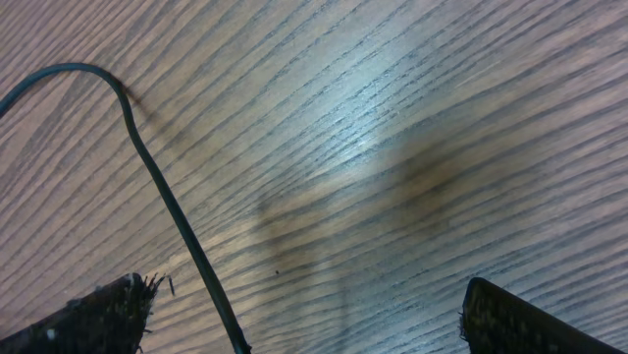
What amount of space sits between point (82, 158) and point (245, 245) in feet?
0.378

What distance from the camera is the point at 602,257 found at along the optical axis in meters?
0.125

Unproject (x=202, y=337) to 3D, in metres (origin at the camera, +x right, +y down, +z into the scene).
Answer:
(-0.062, 0.092, 0.181)

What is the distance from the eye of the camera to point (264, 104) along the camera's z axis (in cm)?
15.5

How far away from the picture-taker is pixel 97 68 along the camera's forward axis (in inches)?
6.99

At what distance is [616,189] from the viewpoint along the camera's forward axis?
0.398 feet

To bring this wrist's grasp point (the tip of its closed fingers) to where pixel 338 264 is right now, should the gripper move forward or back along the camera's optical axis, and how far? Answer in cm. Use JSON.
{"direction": "forward", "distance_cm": 6.0}

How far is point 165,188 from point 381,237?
0.116m

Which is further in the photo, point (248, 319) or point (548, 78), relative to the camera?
point (248, 319)

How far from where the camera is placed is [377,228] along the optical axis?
14.7 centimetres

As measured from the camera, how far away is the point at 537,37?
0.403 ft

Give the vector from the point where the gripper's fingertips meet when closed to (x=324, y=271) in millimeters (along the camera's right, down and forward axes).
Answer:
(7, 12, 62)

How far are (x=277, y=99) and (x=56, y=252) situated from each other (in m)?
0.179

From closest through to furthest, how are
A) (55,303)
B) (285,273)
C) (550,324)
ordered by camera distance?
(550,324)
(285,273)
(55,303)

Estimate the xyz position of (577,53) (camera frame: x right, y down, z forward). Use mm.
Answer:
(101, -46, 120)

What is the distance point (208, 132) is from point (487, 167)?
5.21 inches

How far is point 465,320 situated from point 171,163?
154 millimetres

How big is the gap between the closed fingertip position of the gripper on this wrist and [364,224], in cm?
6.1

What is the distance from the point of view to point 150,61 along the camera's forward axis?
0.557 feet

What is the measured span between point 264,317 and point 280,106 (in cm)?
11.0

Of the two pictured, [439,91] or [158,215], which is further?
[158,215]

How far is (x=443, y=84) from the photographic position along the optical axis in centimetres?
13.3

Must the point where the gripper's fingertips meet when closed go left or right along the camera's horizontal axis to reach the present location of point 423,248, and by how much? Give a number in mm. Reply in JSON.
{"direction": "right", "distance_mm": 51}

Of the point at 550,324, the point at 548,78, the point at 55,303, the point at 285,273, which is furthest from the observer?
the point at 55,303

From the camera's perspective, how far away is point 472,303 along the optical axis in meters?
0.092

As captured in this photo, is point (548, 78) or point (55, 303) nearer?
point (548, 78)

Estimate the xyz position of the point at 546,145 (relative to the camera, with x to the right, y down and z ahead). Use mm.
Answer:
(94, -12, 126)
